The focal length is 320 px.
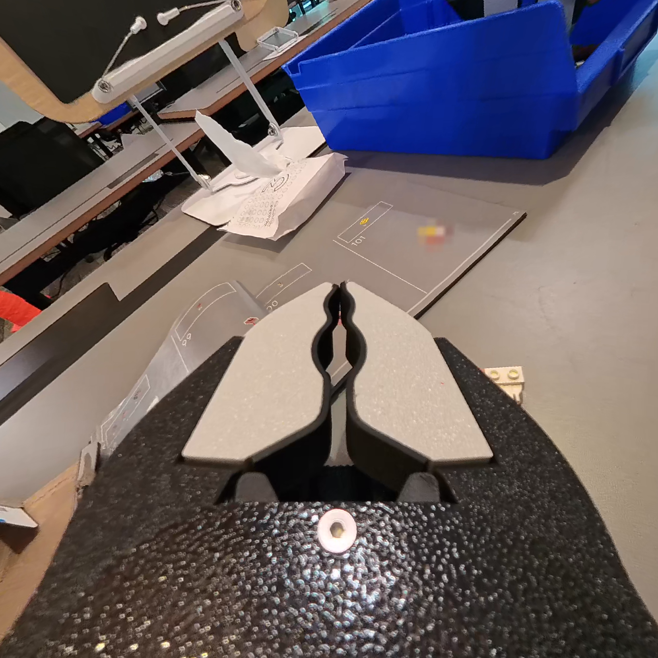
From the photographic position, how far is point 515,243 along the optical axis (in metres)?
0.206

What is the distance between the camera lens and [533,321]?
6.77 inches

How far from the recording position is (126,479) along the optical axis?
0.205 ft

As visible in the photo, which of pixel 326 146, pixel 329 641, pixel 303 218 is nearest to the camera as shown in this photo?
pixel 329 641

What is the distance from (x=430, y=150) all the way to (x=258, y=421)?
1.074 ft

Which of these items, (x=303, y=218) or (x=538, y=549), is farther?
(x=303, y=218)

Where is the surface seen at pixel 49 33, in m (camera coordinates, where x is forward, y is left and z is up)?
(0.336, 0.298, 0.317)

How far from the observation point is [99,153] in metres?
3.595

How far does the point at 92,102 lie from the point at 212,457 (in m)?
0.491

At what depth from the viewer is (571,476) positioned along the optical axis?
60mm

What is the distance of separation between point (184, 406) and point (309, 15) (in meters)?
2.774

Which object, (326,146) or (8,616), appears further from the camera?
(326,146)

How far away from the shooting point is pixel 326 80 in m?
0.313

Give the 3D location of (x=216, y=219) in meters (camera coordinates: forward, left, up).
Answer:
(0.414, 0.147, 0.145)

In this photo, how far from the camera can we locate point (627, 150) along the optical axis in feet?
0.698

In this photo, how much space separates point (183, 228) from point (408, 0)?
41.7 cm

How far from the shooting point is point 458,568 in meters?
0.047

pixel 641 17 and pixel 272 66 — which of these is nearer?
pixel 641 17

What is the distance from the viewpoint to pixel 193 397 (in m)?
0.078

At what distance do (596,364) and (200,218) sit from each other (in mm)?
447

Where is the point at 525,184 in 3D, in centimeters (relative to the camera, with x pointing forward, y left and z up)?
(23.4, -15.0, 11.2)

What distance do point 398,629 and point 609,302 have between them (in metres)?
0.189

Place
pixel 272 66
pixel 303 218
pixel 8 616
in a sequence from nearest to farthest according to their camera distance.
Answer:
pixel 8 616
pixel 303 218
pixel 272 66
